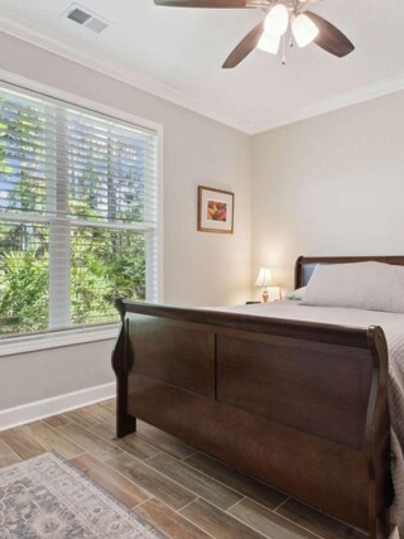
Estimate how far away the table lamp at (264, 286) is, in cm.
407.0
